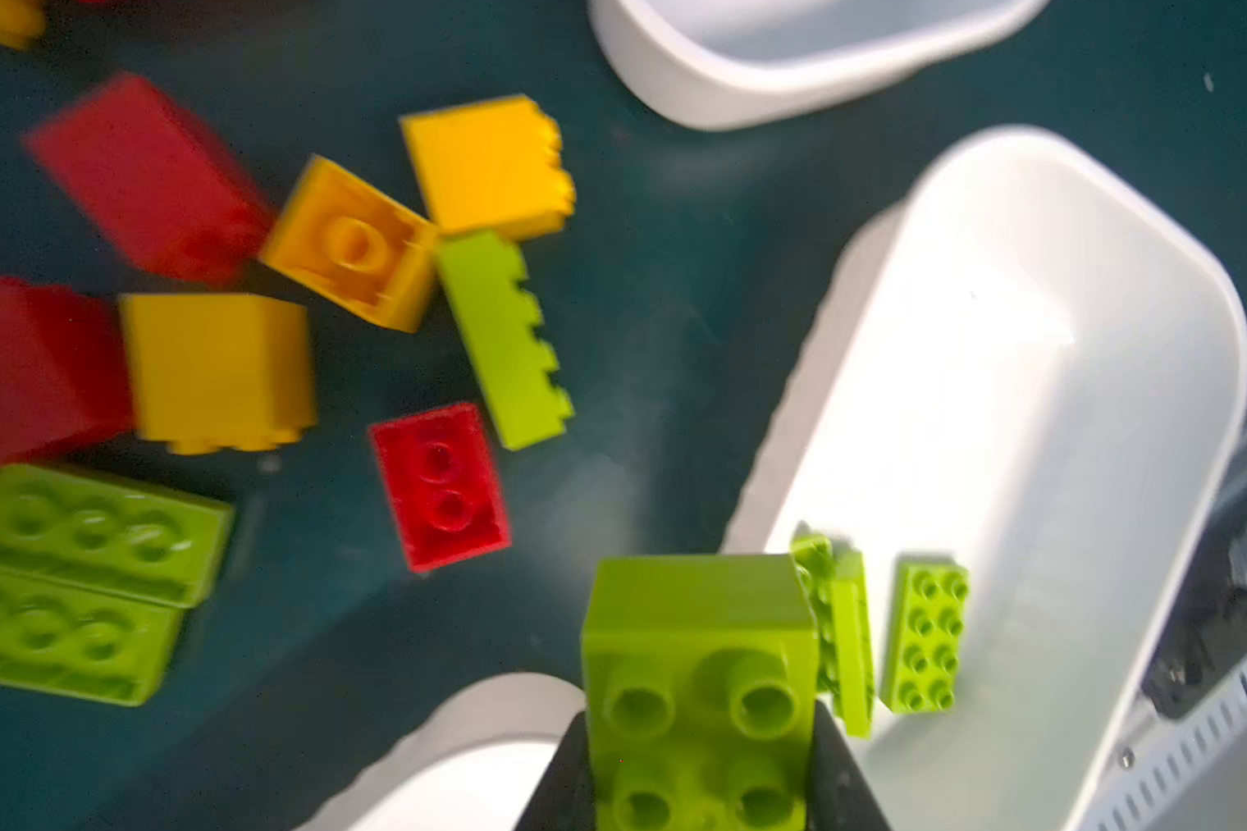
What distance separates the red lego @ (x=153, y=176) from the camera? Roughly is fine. The depth is 151 mm.
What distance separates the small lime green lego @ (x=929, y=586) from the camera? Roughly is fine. The depth is 246 mm.
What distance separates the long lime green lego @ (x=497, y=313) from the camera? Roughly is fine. The depth is 175 mm.
